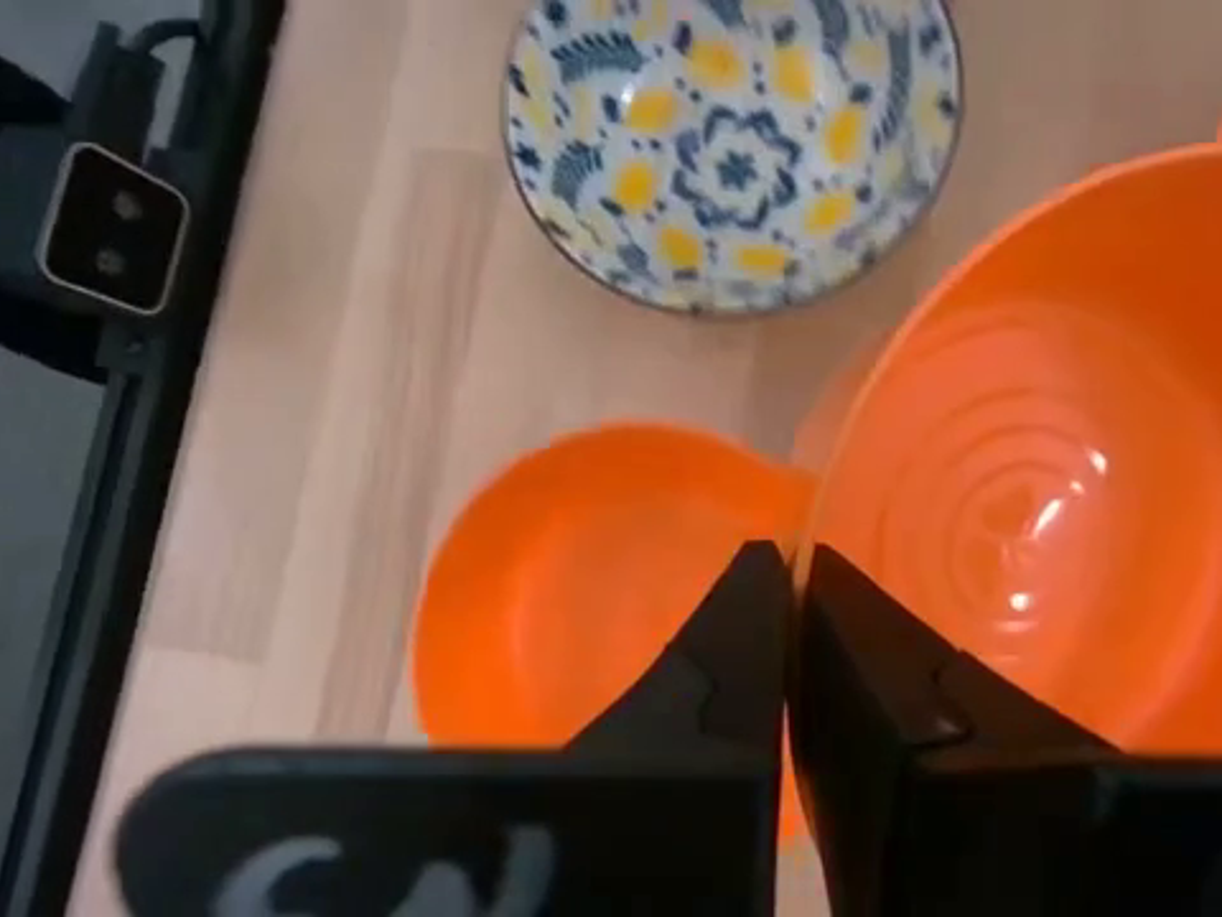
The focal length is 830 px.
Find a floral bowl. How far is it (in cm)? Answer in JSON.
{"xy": [724, 141], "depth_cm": 26.8}
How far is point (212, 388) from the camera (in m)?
0.285
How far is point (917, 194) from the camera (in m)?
0.214
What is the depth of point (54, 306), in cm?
25.7
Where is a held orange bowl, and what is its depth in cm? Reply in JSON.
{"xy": [1098, 459], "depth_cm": 14.8}
